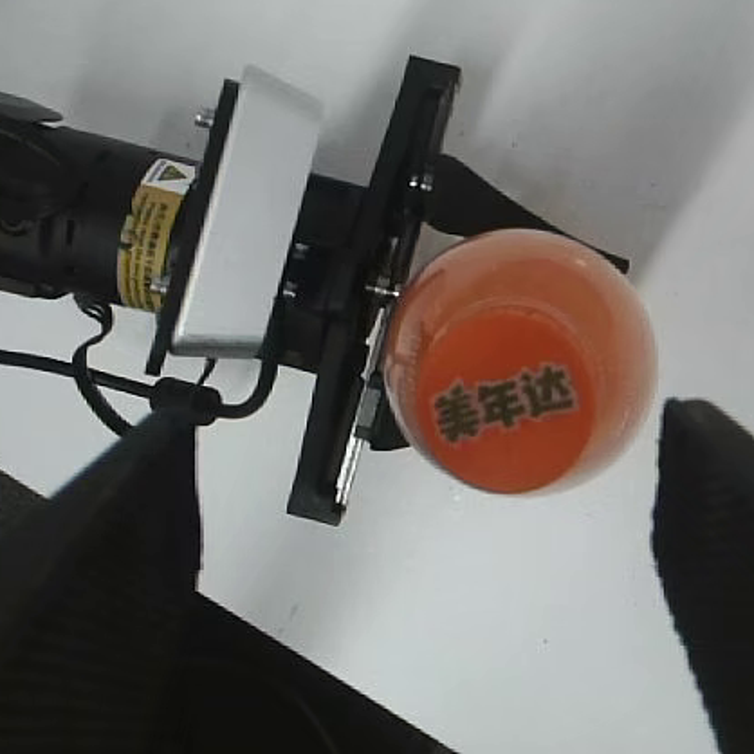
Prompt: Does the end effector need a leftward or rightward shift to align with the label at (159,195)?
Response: left

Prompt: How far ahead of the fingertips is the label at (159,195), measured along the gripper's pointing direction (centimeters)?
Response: 17.3 cm

